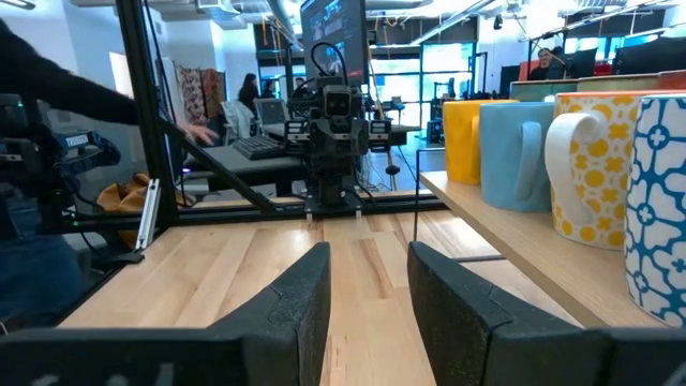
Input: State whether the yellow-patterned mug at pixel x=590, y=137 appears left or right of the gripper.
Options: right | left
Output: right
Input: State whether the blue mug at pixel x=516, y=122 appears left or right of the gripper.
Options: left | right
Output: right
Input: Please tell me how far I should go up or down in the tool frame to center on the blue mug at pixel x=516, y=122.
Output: Up: 1.1 cm
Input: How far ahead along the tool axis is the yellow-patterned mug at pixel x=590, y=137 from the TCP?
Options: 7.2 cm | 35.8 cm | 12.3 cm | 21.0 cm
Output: 12.3 cm
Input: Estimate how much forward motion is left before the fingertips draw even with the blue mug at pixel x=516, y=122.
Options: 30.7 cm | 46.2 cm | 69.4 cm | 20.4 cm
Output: 20.4 cm
